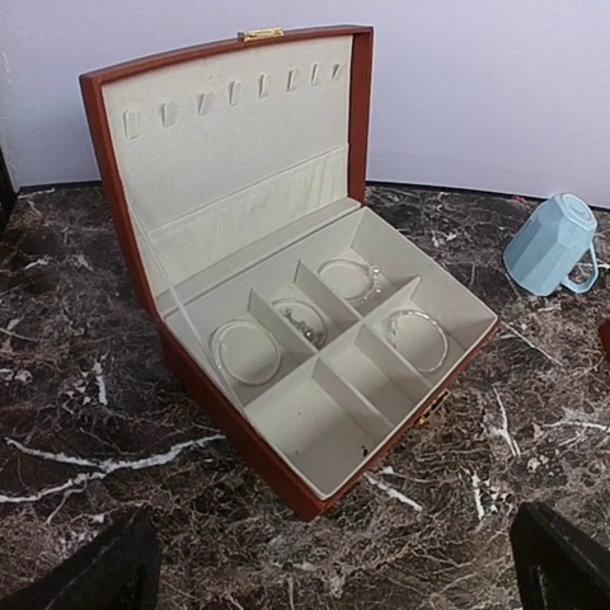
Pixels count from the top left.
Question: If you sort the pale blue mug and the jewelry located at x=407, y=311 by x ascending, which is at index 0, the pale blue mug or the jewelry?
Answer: The jewelry.

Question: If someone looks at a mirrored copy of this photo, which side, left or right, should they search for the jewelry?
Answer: Left.

